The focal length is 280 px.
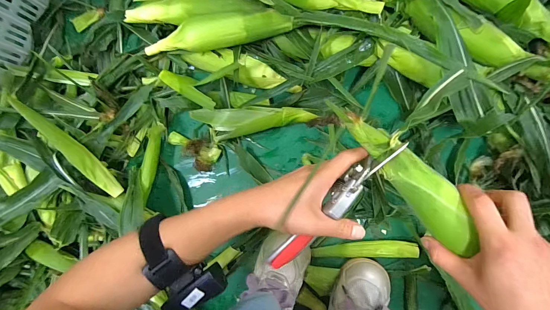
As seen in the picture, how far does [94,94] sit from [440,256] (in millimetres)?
586

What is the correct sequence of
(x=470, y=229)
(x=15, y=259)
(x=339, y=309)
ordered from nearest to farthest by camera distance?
(x=470, y=229)
(x=339, y=309)
(x=15, y=259)

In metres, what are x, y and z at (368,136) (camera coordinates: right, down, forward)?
(0.097, -0.019, 0.293)

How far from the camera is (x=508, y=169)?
45.8 centimetres

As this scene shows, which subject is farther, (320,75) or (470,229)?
(320,75)

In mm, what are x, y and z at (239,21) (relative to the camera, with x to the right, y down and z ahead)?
(-61, -227, 481)

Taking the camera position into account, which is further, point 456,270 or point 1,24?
point 1,24

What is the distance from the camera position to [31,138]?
0.526 m

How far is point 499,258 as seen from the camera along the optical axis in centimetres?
24.4

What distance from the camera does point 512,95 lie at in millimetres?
405

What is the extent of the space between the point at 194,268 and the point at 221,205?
0.081 m

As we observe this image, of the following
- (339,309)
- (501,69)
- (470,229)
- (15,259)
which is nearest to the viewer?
(470,229)

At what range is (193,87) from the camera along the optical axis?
52.5 cm

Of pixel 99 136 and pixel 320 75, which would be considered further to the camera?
pixel 99 136

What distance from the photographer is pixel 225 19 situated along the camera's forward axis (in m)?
0.478

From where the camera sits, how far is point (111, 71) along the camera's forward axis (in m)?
0.525

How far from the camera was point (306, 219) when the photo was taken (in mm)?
285

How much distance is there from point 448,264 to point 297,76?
12.99 inches

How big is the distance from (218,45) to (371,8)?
0.859ft

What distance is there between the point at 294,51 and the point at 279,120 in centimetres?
13.1

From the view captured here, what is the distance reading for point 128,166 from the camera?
59.4 centimetres

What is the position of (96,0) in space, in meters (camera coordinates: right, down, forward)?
(-0.399, -0.347, 0.637)

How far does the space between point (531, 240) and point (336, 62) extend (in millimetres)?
338
